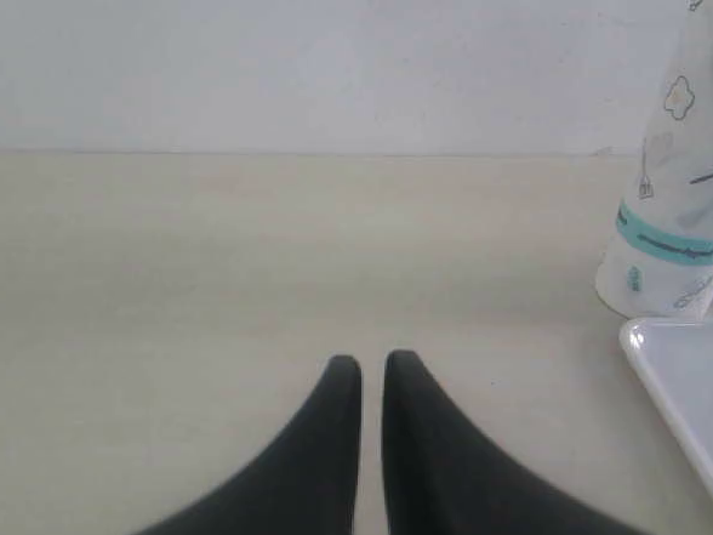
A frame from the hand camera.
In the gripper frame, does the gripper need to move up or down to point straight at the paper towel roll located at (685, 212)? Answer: down
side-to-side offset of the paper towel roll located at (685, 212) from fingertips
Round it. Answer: 20 cm to the right
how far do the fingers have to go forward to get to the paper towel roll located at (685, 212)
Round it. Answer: 27 cm
